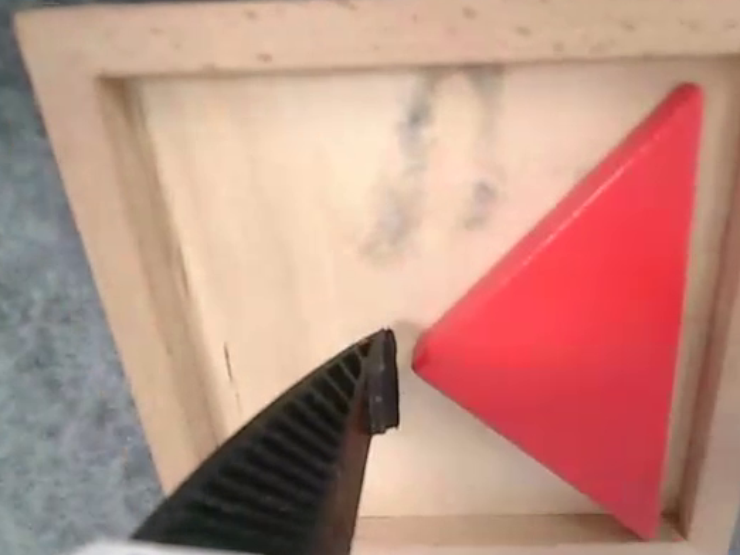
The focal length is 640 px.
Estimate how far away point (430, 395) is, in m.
0.143
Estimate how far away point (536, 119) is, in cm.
12.3
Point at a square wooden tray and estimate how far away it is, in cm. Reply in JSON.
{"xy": [418, 20], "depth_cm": 10.9}
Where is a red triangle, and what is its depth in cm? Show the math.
Pixel: (587, 325)
Edges: (471, 287), (682, 312)
Span in pixels = sqrt((682 - 471)^2 + (312 - 287)^2) = 212 px
True span ≈ 4.2 cm
Distance from the camera = focal length * true span / span in pixels = 640 * 4.2 / 212 = 12.7 cm
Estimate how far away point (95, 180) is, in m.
0.120
